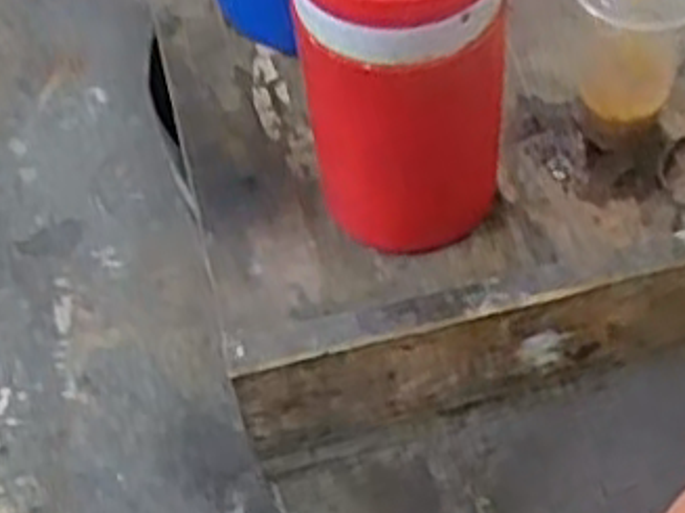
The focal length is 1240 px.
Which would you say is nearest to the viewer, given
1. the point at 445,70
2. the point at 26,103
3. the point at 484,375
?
the point at 445,70

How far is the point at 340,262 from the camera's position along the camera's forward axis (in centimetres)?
80.7

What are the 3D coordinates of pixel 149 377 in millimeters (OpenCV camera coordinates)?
(-264, 167, 1733)

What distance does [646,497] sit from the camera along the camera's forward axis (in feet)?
5.54

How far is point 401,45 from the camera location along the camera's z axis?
0.62 metres

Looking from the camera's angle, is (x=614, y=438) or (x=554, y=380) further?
(x=614, y=438)

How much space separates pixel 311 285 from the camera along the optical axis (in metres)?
0.80

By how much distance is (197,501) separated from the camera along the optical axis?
1642 mm

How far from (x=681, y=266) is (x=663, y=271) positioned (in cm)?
1.3

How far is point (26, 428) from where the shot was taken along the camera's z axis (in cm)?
171.1

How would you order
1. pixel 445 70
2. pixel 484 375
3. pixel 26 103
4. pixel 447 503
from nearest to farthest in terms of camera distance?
pixel 445 70, pixel 484 375, pixel 447 503, pixel 26 103

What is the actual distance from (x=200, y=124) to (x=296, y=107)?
0.07 meters

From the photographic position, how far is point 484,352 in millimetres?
728

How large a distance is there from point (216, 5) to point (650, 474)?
1.07 metres

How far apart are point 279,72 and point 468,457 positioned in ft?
2.70

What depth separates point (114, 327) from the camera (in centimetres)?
178.2

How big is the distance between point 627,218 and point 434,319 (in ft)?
0.60

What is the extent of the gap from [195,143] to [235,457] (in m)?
0.88

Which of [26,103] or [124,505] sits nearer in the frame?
[124,505]

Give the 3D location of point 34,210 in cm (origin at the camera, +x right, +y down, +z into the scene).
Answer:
(-45.8, -6.9, 188.8)

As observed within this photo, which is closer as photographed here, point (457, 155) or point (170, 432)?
point (457, 155)

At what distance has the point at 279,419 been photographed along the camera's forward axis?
0.73 meters

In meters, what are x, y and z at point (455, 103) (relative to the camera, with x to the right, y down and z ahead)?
(0.064, -0.087, 0.700)
